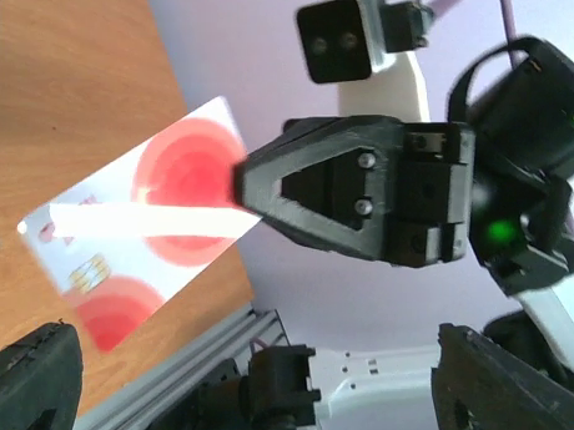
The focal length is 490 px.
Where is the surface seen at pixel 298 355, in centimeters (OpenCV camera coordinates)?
(1.2, 14.9, 53.3)

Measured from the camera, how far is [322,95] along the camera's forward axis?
2.686 feet

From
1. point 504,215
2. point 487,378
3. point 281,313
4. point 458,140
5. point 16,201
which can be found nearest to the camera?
point 487,378

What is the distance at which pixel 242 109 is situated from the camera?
85.8 cm

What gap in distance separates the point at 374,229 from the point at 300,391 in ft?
1.116

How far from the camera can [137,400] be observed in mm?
511

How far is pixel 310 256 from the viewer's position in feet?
2.800

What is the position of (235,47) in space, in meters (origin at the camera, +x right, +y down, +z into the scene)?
(-0.093, -0.301, 0.855)

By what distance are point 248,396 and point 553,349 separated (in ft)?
0.984

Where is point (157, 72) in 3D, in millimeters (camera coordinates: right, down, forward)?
(-217, -239, 793)

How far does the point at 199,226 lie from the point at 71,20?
571mm

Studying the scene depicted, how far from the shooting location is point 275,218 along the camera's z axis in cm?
19.5

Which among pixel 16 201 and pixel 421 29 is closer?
pixel 421 29

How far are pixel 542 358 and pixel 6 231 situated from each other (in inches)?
19.82

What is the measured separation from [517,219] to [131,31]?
667 mm

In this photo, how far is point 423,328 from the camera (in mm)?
822

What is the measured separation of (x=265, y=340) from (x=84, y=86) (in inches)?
18.97

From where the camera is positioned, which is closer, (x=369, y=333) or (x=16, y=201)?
(x=16, y=201)

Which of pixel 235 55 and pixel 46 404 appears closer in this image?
pixel 46 404

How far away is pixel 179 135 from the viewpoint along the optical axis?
0.544 ft

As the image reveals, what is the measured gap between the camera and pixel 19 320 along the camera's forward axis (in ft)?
1.330

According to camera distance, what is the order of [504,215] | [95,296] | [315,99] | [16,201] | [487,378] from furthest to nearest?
[315,99]
[16,201]
[504,215]
[95,296]
[487,378]

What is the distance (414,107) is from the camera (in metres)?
0.243
